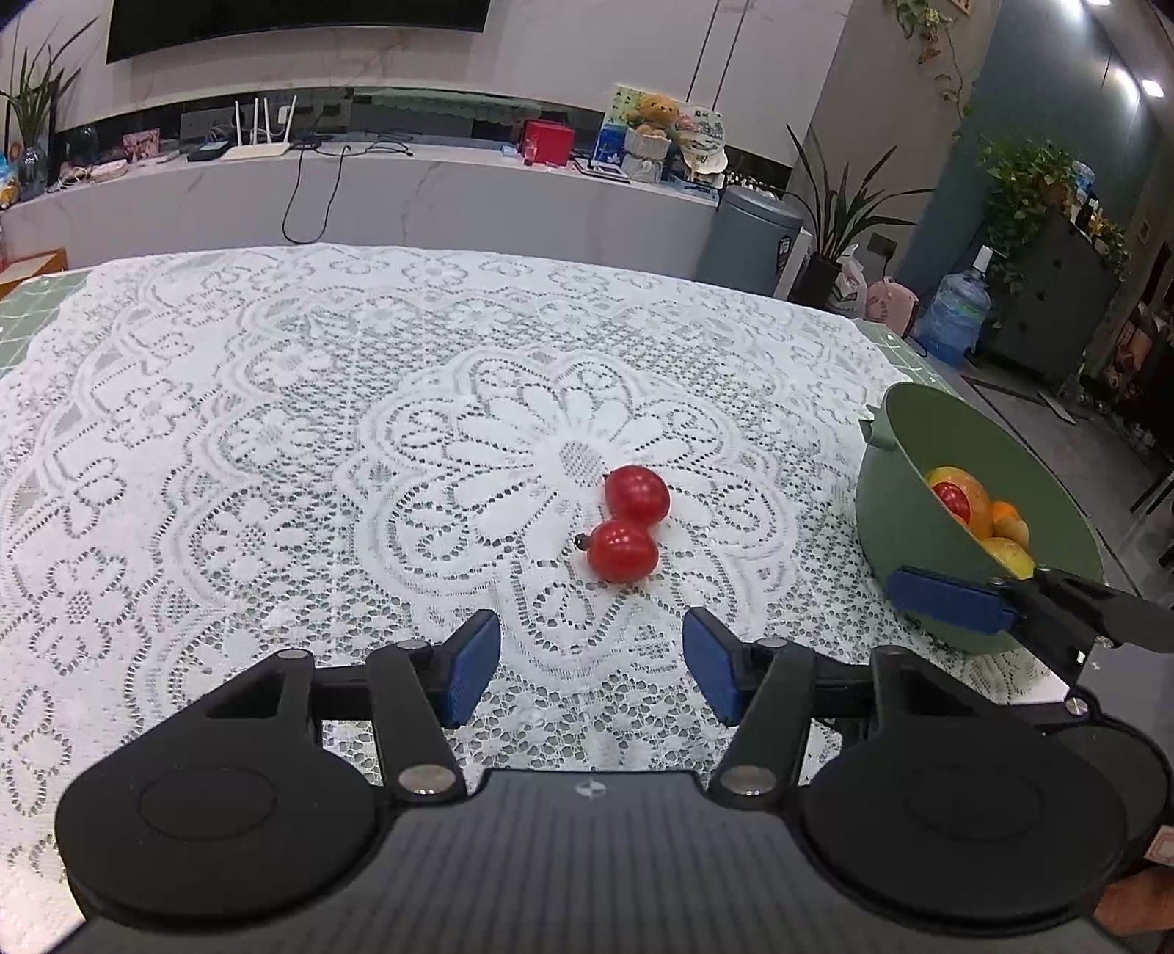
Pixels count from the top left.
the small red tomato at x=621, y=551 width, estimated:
1.1 in
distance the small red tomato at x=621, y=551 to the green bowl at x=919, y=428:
9.9 in
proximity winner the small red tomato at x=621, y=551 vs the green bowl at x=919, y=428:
the small red tomato
